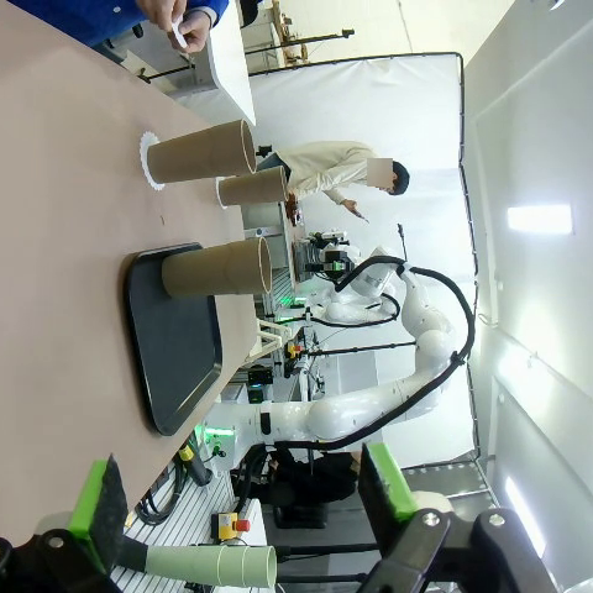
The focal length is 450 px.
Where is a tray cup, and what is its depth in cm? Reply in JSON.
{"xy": [216, 267], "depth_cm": 64.5}
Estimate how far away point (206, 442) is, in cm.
113.2
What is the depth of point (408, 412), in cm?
105.2
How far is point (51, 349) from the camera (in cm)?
41.0
